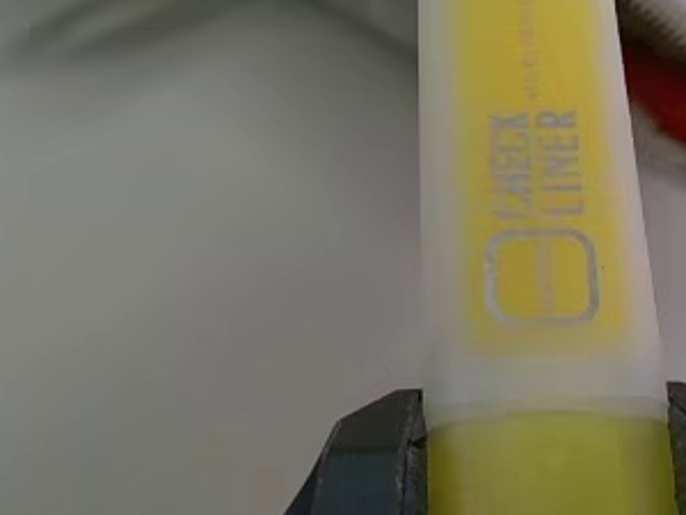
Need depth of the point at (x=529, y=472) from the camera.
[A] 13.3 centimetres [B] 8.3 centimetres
[B] 8.3 centimetres
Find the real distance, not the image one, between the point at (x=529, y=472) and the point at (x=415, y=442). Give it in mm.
11 millimetres
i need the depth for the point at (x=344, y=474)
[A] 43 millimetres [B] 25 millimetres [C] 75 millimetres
[C] 75 millimetres
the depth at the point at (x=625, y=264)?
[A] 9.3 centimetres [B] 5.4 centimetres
[A] 9.3 centimetres
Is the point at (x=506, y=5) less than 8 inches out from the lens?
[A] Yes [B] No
[A] Yes
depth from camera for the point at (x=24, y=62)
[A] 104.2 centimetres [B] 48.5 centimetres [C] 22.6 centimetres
[C] 22.6 centimetres
